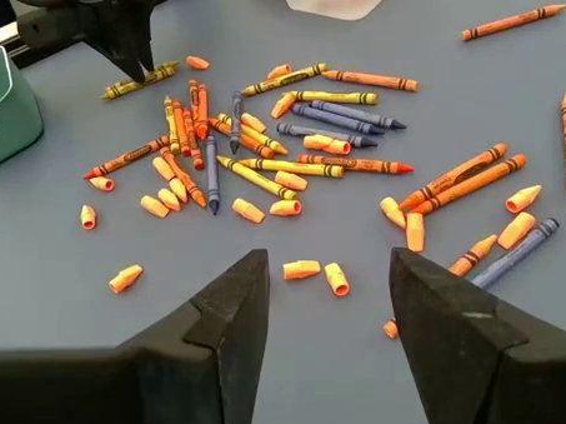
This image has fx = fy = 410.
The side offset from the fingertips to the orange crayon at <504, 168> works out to 13.5 centimeters right.
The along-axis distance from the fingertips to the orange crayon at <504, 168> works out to 17.5 centimeters.
